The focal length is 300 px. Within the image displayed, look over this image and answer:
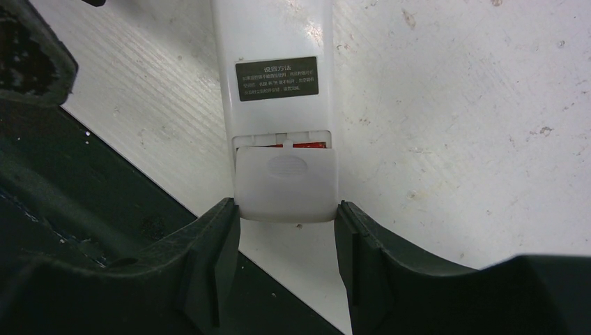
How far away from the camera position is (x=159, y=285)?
0.201 feet

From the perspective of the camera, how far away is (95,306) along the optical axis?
47 mm

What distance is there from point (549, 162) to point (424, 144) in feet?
0.256

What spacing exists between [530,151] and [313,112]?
13.3cm

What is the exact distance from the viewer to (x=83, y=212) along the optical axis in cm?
17.2

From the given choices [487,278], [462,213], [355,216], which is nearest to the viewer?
[487,278]

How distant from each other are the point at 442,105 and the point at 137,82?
0.530 ft

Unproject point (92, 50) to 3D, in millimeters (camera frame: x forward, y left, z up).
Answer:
(149, 100, 58)

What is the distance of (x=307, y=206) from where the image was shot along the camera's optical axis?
139 millimetres

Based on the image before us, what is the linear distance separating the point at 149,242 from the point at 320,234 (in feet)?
0.336

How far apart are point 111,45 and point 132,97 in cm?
2.6

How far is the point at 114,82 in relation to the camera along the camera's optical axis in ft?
0.503

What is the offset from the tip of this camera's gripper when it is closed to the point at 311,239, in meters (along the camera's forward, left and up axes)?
(0.035, -0.014, -0.026)

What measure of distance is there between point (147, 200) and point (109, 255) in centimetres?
4.4

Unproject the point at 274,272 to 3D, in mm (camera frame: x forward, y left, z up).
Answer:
(190, 12, -66)

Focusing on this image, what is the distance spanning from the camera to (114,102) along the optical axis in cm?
15.6

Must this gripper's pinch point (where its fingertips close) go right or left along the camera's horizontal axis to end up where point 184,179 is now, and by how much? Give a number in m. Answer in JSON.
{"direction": "left", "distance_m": 0.058}

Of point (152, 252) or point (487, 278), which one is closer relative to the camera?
point (487, 278)

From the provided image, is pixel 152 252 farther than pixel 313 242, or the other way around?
pixel 313 242

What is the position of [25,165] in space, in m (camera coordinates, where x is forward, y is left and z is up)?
(0.163, 0.146, 0.001)

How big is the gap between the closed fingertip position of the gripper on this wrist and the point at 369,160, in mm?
55

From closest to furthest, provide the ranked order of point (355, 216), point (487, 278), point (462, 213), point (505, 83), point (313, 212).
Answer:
point (487, 278) < point (355, 216) < point (313, 212) < point (505, 83) < point (462, 213)

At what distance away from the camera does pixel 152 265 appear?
67 millimetres

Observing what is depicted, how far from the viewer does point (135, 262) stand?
7.2 cm

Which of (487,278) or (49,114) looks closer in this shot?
(487,278)

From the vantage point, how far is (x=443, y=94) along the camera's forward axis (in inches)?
6.38

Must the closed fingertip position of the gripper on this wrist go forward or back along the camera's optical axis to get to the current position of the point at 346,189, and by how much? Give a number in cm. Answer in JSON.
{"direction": "forward", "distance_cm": 2.6}
